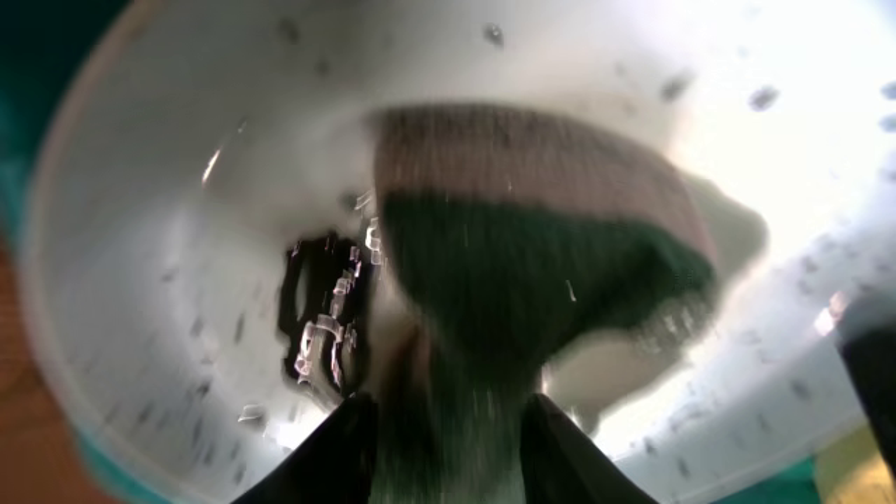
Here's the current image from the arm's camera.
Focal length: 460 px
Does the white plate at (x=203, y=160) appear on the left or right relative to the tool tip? It's left for the white plate at (x=203, y=160).
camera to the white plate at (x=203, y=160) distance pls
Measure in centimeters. Maybe 7.2 cm.
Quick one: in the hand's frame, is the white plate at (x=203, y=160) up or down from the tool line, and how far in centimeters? Looks like 5.4 cm up.
